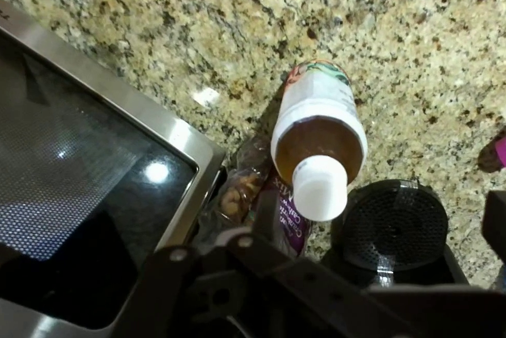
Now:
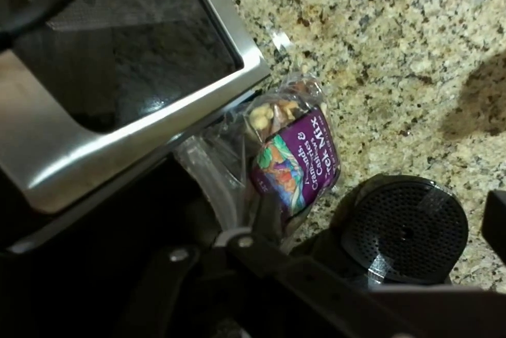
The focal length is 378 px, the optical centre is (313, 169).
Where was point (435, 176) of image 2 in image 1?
[400, 173]
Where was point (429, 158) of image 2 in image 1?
[389, 161]
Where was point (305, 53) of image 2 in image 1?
[247, 120]
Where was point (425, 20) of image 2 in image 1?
[334, 56]
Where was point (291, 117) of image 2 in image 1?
[256, 188]
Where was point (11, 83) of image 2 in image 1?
[37, 329]
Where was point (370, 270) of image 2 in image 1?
[378, 270]
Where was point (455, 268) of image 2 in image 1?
[450, 238]
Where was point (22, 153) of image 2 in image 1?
out of view
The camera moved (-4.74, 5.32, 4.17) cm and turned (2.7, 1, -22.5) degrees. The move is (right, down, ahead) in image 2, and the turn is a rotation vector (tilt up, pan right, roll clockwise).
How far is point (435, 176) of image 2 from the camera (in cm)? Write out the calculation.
Match in image 1: (400, 173)
Lens distortion: small
Corrected for the turn = (400, 173) rotated by (-2.7, -1, 22.5) degrees = (382, 222)
Disparity in x = 382 − 435 = -53 px
Pixels from centre = 382 − 313 = 69 px
Depth = (focal length × move right − pixels from centre × move ahead) ÷ disparity = (378 × (-4.74) − 69 × 4.17) ÷ (-53) = (-1791.72 − 287.73) ÷ (-53) = -2079.45 ÷ (-53) = 39.2 cm
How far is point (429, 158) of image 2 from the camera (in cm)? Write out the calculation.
Match in image 1: (389, 161)
Lens distortion: small
Corrected for the turn = (389, 161) rotated by (-2.7, -1, 22.5) degrees = (376, 207)
Disparity in x = 376 − 429 = -53 px
Pixels from centre = 376 − 313 = 63 px
Depth = (focal length × move right − pixels from centre × move ahead) ÷ disparity = (378 × (-4.74) − 63 × 4.17) ÷ (-53) = (-1791.72 − 262.71) ÷ (-53) = -2054.43 ÷ (-53) = 38.8 cm
